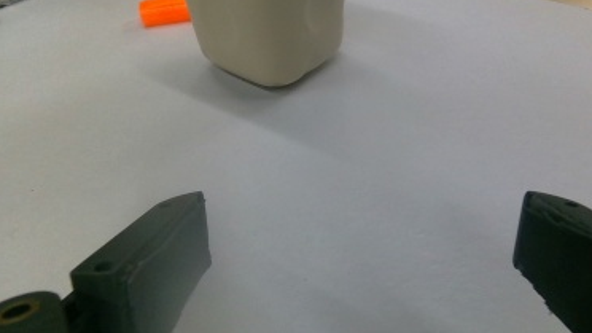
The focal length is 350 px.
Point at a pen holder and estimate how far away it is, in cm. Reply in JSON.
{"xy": [268, 34], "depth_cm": 19.3}
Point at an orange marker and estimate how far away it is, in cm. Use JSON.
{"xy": [163, 10], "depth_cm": 28.1}
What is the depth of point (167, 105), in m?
0.215
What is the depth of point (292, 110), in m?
0.213
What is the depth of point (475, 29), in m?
0.288
